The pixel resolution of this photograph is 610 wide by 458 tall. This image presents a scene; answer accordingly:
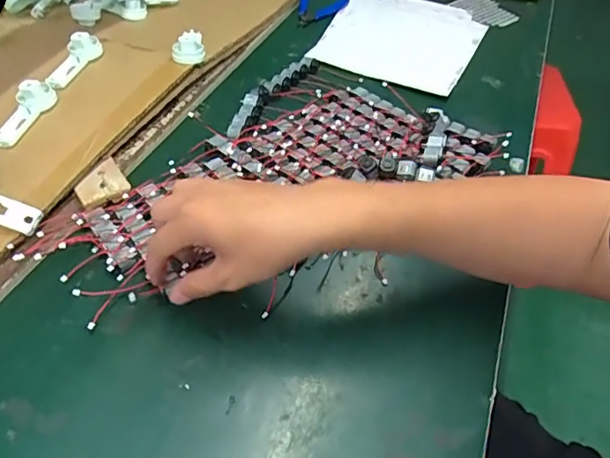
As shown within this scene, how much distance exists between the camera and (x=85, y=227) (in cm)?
46.5

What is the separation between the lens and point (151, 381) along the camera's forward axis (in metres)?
0.389

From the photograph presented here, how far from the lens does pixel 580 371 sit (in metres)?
1.189

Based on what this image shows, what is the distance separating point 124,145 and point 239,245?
0.921ft

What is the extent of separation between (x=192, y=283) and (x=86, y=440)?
12.7cm

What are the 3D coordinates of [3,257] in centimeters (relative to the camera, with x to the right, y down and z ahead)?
(-26.2, 2.4, 44.6)

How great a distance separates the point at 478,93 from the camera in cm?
70.0

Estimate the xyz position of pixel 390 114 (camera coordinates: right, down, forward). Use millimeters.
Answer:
(102, -137, 602)

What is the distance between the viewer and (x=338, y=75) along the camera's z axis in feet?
2.249

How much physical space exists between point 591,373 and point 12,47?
1313 mm

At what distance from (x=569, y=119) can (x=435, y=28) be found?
44.8 cm

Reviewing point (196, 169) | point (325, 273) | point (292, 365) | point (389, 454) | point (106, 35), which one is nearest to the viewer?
point (389, 454)

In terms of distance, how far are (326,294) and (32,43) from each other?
54.5 cm

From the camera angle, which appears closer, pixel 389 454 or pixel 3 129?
pixel 389 454

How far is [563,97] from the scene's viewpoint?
1065 millimetres

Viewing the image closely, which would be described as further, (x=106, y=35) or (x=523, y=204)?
(x=106, y=35)

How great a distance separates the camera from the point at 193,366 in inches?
15.71

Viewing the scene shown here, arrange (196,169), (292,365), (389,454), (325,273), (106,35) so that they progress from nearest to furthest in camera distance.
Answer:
(389,454), (292,365), (325,273), (196,169), (106,35)

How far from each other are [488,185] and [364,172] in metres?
0.147

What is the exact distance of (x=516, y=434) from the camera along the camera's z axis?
1.658 ft

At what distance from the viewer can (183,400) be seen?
0.381 meters

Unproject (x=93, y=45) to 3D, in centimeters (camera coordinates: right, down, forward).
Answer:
(-26.1, -22.6, 62.4)

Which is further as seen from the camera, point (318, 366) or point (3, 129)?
point (3, 129)
